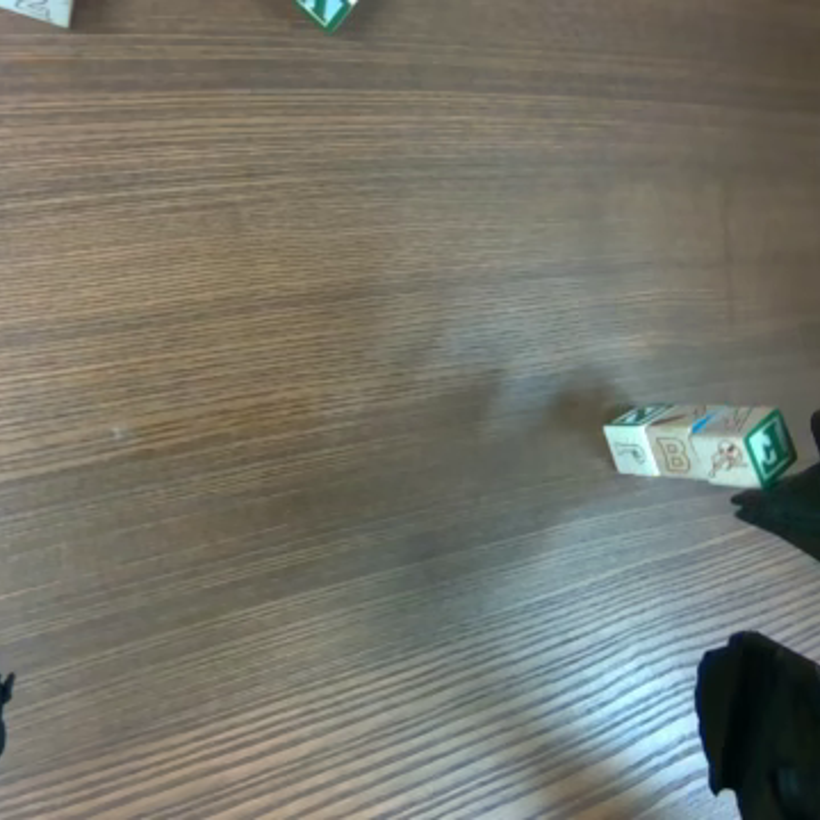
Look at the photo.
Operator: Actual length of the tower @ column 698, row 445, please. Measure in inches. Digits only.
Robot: 3.7
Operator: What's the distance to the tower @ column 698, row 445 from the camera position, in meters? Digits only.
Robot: 0.363
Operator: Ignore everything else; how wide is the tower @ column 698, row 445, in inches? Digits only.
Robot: 1.4
